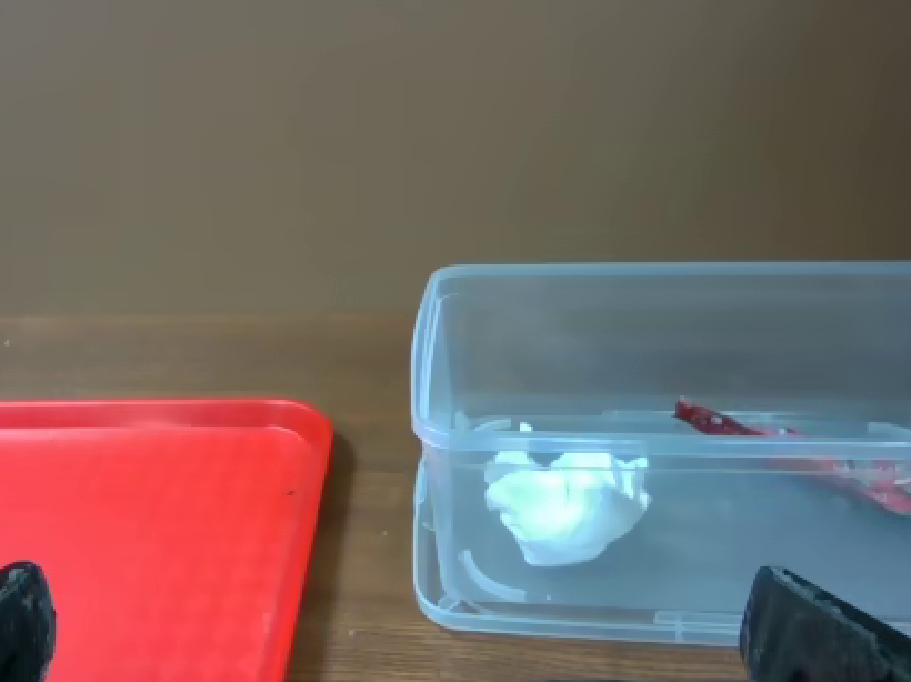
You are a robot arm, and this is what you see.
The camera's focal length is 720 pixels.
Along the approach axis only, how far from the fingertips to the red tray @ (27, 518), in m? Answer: 0.247 m.
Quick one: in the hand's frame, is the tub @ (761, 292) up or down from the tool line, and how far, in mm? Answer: 80 mm down.
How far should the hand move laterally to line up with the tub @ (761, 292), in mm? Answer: 210 mm right.
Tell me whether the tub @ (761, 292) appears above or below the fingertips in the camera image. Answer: Above.
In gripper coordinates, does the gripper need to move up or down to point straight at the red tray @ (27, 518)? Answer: Down.
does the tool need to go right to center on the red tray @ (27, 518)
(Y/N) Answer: N.
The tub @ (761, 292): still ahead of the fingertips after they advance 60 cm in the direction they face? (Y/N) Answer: N.
